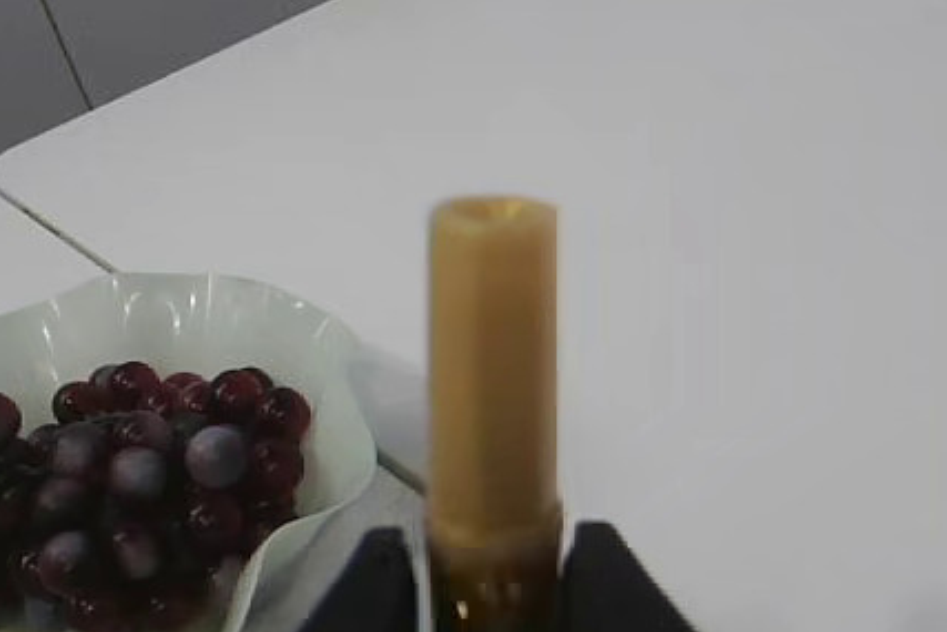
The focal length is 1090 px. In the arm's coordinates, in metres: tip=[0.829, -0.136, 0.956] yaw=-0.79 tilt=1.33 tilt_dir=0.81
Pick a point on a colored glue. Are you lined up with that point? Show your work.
Colored glue: pixel (491, 502)
Where the gripper would land if lowered straight down: (479, 558)
Error right in the image ≈ 0.004 m
Error up in the image ≈ -0.010 m, after correcting for the viewing angle (in raw pixels, the point is above the landing spot)
Image right, in the arm's axes = (cos(yaw), sin(yaw)) = (cos(-0.79), sin(-0.79)) = (0.704, -0.710)
Image up, in the arm's axes = (-sin(yaw), cos(yaw)) = (0.710, 0.704)
Move = error right × image right + error up × image up = 0.004 × (0.704, -0.710) + (-0.010) × (0.710, 0.704) = (-0.004, -0.010) m
New position = tip + move = (0.829, -0.136) + (-0.004, -0.010) = (0.825, -0.146) m
Distance to move = √((-0.004)² + (-0.010)²) = 0.011 m
Lined up (within 0.02 m)? 0.011 < 0.02, so yes
